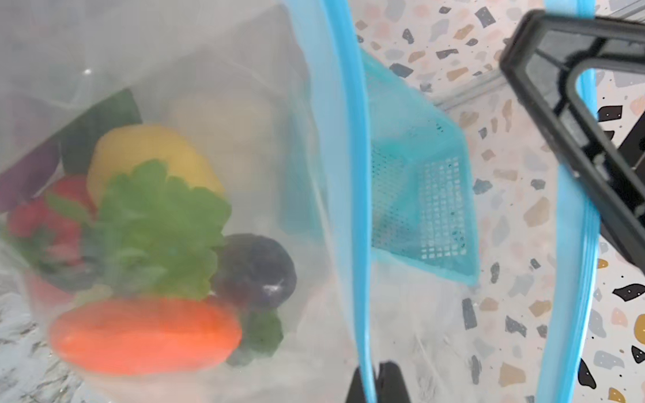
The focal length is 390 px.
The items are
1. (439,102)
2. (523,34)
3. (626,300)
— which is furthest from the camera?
(439,102)

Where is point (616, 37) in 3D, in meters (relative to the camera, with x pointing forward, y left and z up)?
(0.079, -0.068, 0.035)

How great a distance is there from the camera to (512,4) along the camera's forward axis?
599 mm

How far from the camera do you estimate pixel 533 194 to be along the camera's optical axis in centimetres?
72.9

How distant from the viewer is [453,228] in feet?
2.154

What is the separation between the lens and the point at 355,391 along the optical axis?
0.287 feet

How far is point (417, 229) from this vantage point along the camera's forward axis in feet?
2.292

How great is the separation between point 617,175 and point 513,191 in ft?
2.432

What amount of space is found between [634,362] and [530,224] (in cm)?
26.4

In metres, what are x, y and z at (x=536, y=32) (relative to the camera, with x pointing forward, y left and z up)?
(0.083, -0.050, 0.037)

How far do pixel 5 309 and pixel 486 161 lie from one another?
775 millimetres

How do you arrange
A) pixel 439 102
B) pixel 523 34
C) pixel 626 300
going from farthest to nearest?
pixel 439 102 > pixel 626 300 > pixel 523 34

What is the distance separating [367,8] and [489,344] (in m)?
0.637

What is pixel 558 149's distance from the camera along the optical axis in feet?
0.307

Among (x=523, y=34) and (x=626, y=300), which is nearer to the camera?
(x=523, y=34)

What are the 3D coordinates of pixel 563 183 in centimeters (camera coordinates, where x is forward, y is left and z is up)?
(10.6, -7.1, 0.5)

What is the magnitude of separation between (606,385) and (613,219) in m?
0.725

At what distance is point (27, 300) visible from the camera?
1.118 ft

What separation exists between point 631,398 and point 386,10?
0.717m

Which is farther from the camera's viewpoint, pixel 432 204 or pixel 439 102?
pixel 439 102

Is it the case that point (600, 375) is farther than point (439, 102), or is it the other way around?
point (439, 102)

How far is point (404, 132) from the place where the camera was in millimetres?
667

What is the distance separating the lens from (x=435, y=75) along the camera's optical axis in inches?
31.22
